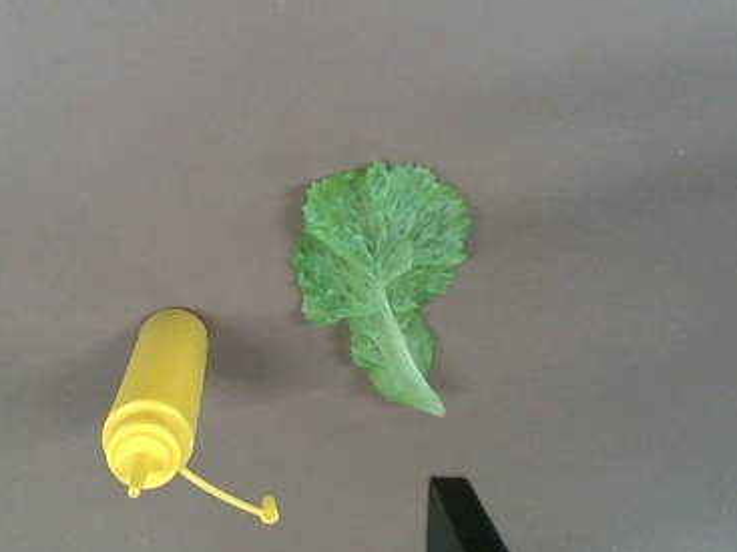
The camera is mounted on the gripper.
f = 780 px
Would the centre of the photo get closer to the yellow squeeze bottle @ (147, 434) if the yellow squeeze bottle @ (147, 434) were nudged slightly rightward? Answer: Yes.
After swapping the yellow squeeze bottle @ (147, 434) with the green lettuce leaf, is the yellow squeeze bottle @ (147, 434) on the left or right side of the green lettuce leaf, as seen by the camera? Answer: Right.
Suppose the photo is turned upside down. Does the green lettuce leaf end up nearer the top than the yellow squeeze bottle @ (147, 434)? Answer: No.
